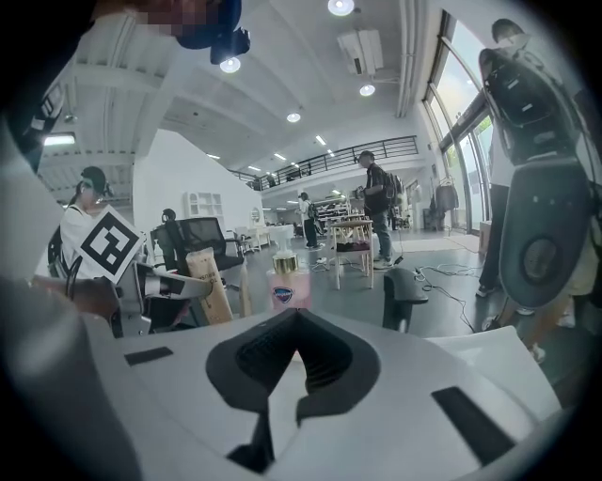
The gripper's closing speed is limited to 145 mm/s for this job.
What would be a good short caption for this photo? Gripper view of a busy indoor workspace
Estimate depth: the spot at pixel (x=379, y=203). Along the camera's viewing axis, the spot at pixel (x=379, y=203) is 1.62 m out.
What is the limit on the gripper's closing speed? The closing speed is limited to 145 mm/s.
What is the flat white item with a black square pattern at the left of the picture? A printed square marker
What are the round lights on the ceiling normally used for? Lighting the room
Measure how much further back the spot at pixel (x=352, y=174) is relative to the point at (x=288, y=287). Depth-wise, the spot at pixel (x=352, y=174) exceeds the point at (x=288, y=287) by 4.85 m.
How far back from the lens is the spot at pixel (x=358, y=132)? From the lens, the spot at pixel (x=358, y=132) is about 4.85 m away.
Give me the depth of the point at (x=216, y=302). The picture puts the point at (x=216, y=302) at a depth of 0.21 m.
